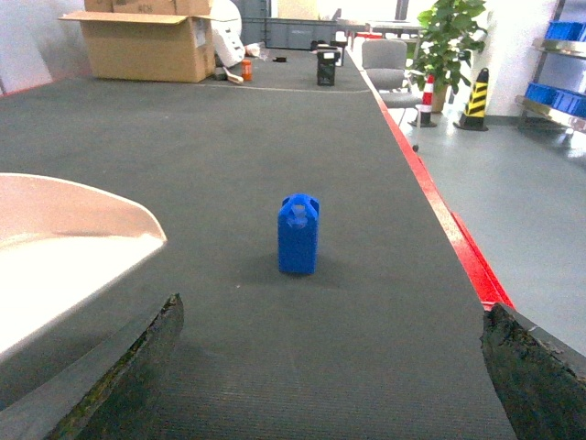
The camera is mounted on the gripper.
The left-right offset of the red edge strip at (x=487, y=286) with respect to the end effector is 21.4 cm to the right.
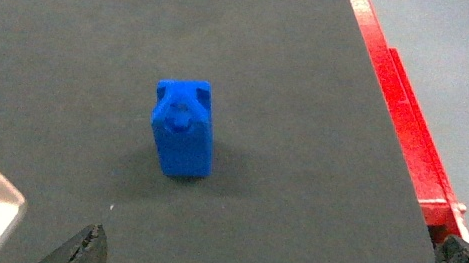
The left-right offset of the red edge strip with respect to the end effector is 17.4 cm to the right.
